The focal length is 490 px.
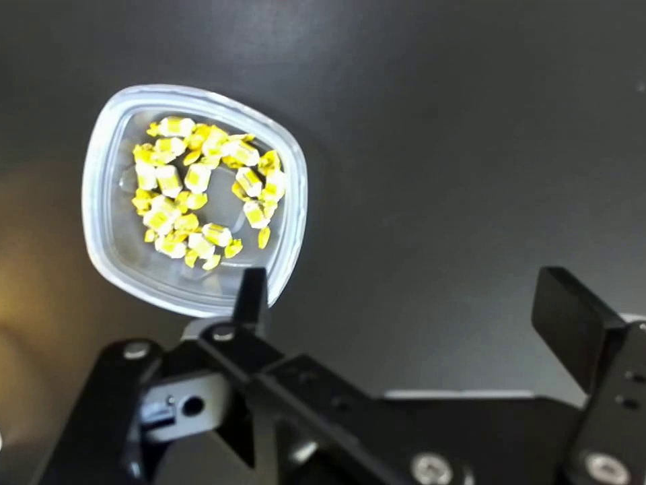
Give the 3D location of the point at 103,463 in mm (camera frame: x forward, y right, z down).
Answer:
(77, -35, 35)

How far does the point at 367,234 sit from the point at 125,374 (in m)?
0.328

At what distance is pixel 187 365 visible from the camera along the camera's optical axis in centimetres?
11.2

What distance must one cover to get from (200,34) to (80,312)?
0.295m

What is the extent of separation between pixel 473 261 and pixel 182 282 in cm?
24.8

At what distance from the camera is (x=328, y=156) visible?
0.401 metres

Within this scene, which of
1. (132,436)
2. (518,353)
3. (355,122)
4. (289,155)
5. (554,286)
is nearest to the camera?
(132,436)

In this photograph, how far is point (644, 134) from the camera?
14.12 inches

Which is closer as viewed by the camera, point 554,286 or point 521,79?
point 554,286

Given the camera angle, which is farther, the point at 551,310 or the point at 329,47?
the point at 329,47

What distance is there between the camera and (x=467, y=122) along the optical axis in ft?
1.234

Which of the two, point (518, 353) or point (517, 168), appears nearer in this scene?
point (517, 168)

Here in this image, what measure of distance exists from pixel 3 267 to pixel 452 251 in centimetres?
43.5

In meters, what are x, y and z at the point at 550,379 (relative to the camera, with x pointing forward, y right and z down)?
(0.430, 0.195, 0.118)

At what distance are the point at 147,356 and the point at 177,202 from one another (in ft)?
1.090

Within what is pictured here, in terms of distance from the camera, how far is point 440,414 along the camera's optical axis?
92 mm

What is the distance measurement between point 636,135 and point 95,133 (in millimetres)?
393

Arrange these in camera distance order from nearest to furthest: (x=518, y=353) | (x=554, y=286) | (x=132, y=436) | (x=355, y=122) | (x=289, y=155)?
(x=132, y=436) → (x=554, y=286) → (x=289, y=155) → (x=355, y=122) → (x=518, y=353)

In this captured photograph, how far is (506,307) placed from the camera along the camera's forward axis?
1.367ft

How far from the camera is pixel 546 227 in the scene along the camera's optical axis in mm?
391

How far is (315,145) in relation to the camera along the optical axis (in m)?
0.400

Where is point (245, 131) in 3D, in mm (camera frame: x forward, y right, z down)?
(391, -62, -88)

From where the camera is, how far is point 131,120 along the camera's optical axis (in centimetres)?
37.6
